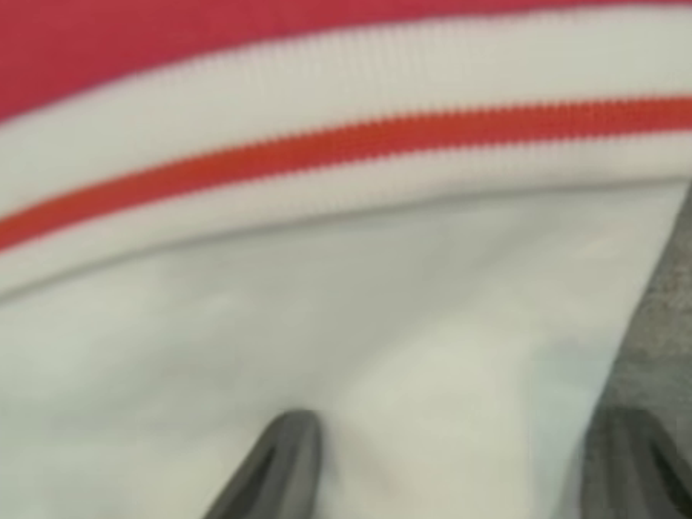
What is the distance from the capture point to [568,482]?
0.091m

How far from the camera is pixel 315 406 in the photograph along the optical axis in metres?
0.100

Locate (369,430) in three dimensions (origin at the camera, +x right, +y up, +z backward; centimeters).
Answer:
(0.3, -2.2, -9.6)

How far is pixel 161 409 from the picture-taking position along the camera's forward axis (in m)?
0.104

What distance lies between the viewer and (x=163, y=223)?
9.9cm

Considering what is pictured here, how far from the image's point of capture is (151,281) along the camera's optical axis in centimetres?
10.3

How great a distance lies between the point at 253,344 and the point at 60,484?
0.034 m

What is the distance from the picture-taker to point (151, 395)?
10.4cm

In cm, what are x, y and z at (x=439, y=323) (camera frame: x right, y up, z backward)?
(1.2, -0.8, -9.5)

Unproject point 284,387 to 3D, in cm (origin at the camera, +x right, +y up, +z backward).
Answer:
(-0.8, -1.7, -10.1)

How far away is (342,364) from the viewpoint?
3.87 inches

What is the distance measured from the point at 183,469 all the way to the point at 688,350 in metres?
0.069

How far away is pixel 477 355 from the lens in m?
0.093

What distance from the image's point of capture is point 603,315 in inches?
3.56
